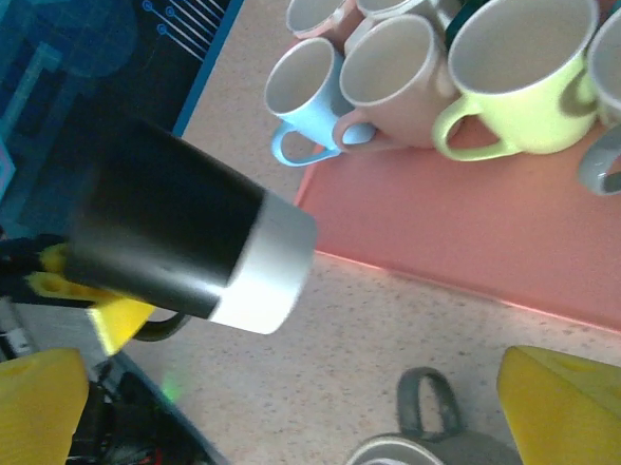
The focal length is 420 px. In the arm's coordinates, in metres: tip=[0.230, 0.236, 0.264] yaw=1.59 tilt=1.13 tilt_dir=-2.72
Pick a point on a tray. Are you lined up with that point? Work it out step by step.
Tray: pixel (473, 233)
Where the gripper would land if it went straight down: (544, 421)
Error right in the picture ≈ -0.011 m
Error up in the picture ≈ 0.136 m
Picture right, in the arm's axes = (cos(yaw), sin(yaw)) = (cos(1.59), sin(1.59)) = (-0.019, 1.000)
Picture up, in the arm's axes = (-sin(yaw), cos(yaw)) = (-1.000, -0.019)
Move = error right × picture right + error up × picture up = -0.011 × (-0.019, 1.000) + 0.136 × (-1.000, -0.019) = (-0.136, -0.014) m
Goal = tip + move = (0.230, 0.236) + (-0.136, -0.014) = (0.094, 0.222) m
Distance to move = √((-0.136)² + (-0.014)²) = 0.137 m
Lined up (within 0.02 m)? 0.137 ≥ 0.02, so no
